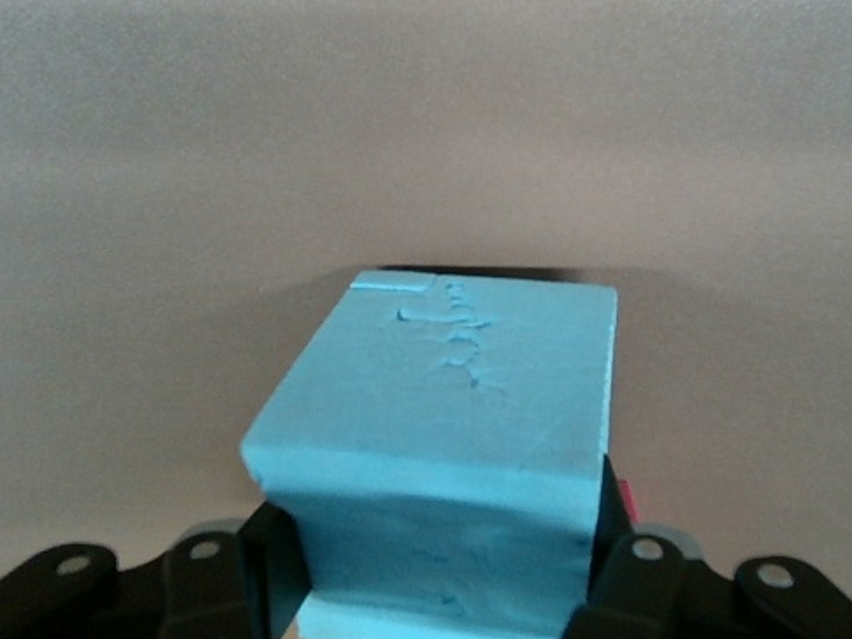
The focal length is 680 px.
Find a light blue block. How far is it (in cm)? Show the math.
Pixel: (431, 443)
Endpoints: (242, 454), (599, 480)
Apparent size = sqrt((599 - 242)^2 + (480 - 454)^2) = 358 px
True size: about 6.0 cm
Depth = focal length * true size / apparent size = 680 * 6.0 / 358 = 11.4 cm
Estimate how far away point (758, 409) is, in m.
0.18
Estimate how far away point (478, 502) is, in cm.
11.1
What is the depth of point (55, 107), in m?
0.15
